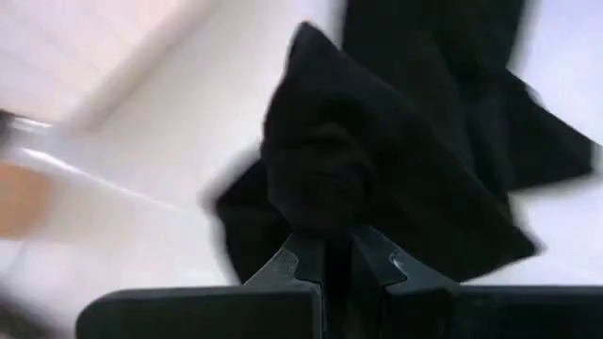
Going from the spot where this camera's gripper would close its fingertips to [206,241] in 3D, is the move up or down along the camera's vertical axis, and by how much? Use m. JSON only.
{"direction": "down", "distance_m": 0.046}

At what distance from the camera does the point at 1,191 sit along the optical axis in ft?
0.942

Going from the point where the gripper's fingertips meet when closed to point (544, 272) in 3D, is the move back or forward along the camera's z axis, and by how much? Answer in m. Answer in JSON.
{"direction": "forward", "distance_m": 0.126}

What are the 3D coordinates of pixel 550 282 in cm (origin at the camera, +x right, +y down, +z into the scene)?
(19.1, 8.5, 23.3)

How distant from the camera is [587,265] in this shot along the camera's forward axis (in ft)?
0.766

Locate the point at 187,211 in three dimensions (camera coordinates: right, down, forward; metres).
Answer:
(-0.113, 0.038, 0.295)

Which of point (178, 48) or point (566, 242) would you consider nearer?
point (566, 242)

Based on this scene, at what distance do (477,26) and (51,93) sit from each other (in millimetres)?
416

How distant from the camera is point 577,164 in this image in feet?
0.833

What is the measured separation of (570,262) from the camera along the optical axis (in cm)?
23.6

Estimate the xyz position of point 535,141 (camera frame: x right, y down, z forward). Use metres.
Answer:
(0.201, -0.026, 0.262)

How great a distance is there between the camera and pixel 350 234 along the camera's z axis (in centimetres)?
8.4

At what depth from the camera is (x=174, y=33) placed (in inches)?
14.57

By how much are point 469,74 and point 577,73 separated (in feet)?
0.334

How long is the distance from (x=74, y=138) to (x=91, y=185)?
2.68 inches

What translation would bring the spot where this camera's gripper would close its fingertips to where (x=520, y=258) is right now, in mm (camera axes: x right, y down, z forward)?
(161, 50, 130)

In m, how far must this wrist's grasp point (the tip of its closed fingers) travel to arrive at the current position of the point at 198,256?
0.210

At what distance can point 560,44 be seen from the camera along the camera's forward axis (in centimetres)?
29.4

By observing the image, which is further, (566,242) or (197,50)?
(197,50)

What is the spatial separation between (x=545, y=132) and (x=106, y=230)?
0.420 metres

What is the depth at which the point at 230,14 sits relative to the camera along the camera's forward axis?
0.371 metres

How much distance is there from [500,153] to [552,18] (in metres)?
0.171

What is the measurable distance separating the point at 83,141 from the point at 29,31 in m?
0.136

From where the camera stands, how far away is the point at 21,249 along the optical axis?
1.006 feet
